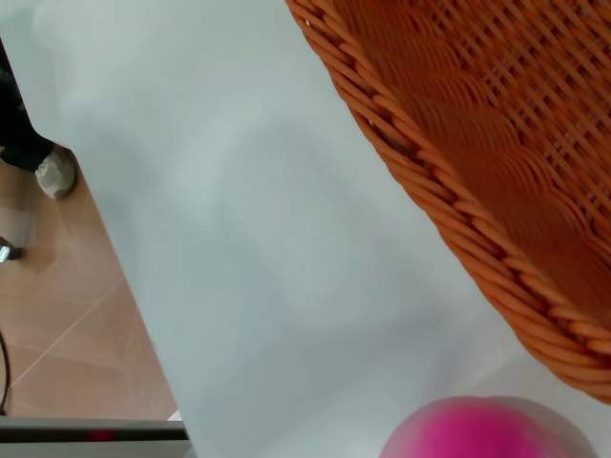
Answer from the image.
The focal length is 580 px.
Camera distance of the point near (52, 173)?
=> About 176.2 cm.
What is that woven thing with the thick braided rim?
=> A basket.
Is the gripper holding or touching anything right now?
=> Nothing that can be seen.
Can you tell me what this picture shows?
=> An orange-brown woven basket sits on a white tabletop with a blurry pink object at the bottom edge, and a tiled floor with part of a person's foot can be seen beyond the table.
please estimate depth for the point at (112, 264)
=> I'd estimate 161.8 cm.
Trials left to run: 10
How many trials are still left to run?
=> There are 10 trials left to run.
